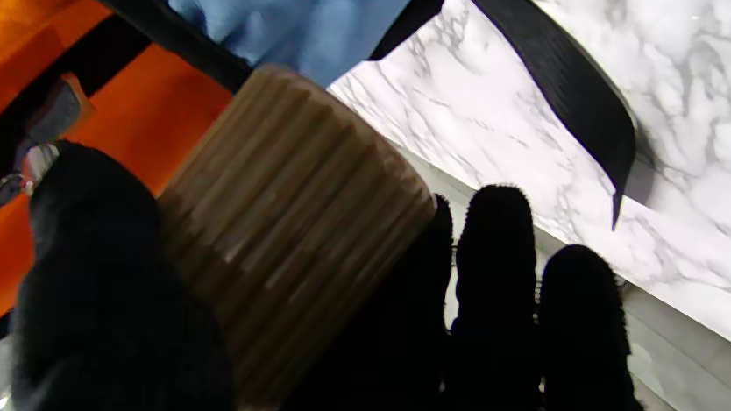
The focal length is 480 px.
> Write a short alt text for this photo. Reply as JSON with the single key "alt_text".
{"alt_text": "Black gripper fingers around a ridged brown object, near a white marbled surface and orange and blue material"}
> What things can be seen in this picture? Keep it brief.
Ridged brown object, black fingers, black strap, marbled surface, orange and blue material
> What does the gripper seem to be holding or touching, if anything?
A brown object with a ridged surface
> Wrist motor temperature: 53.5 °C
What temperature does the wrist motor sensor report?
53.5 °C
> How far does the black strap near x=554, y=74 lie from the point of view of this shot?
233 millimeters
